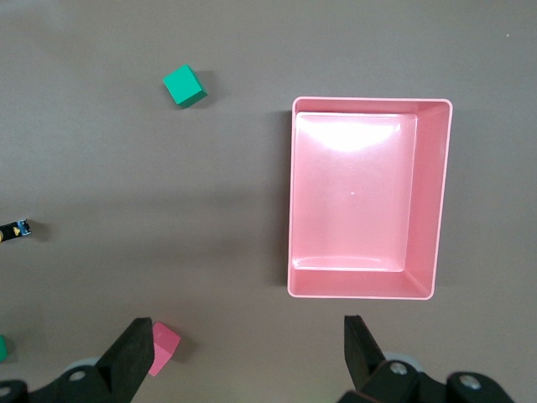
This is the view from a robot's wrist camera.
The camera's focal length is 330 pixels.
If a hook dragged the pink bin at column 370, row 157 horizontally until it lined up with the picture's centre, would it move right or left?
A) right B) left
B
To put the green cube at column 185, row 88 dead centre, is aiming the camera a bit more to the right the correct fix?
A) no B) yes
A
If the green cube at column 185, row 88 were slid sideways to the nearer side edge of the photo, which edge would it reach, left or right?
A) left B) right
A
